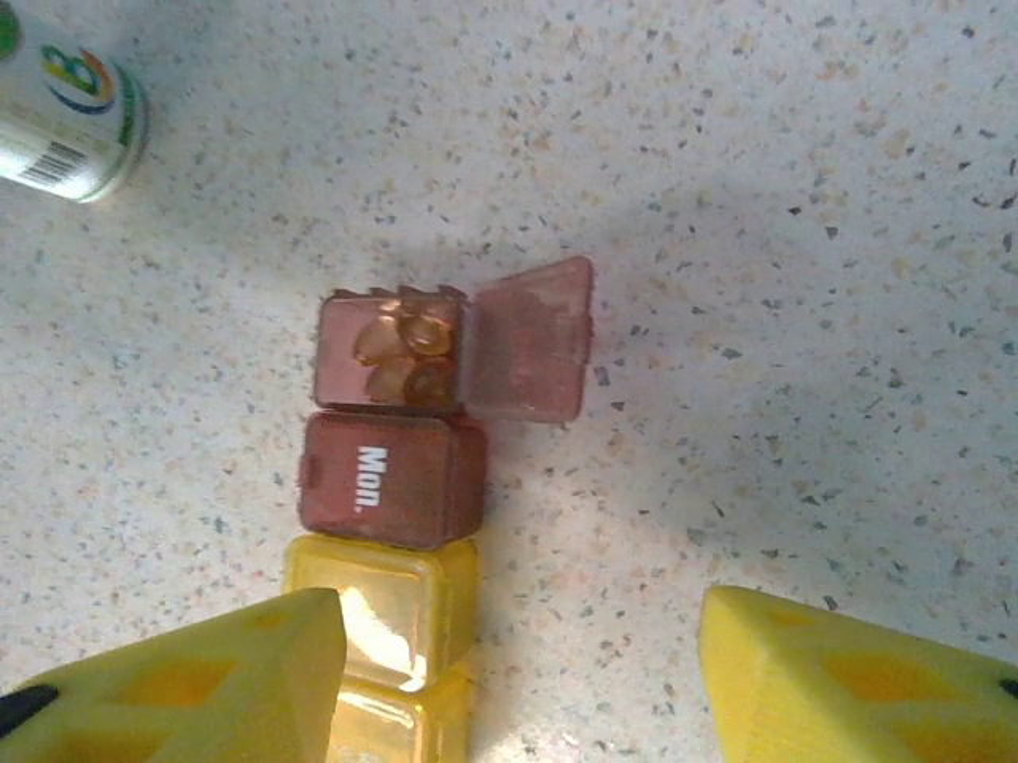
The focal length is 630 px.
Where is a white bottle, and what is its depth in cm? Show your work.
Pixel: (66, 120)
Edges: (73, 40), (73, 201)
Size in the image = 201 − 40 = 161 px
True size ≈ 5.0 cm
Distance from the camera = focal length × true size / size in the image = 630 × 5.0 / 161 = 19.6 cm
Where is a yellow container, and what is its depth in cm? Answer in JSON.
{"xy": [382, 612], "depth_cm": 13.2}
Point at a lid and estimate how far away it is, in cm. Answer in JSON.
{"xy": [532, 342], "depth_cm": 11.0}
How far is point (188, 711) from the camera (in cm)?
6.0
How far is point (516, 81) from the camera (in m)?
0.157
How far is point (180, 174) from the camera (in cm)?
20.5
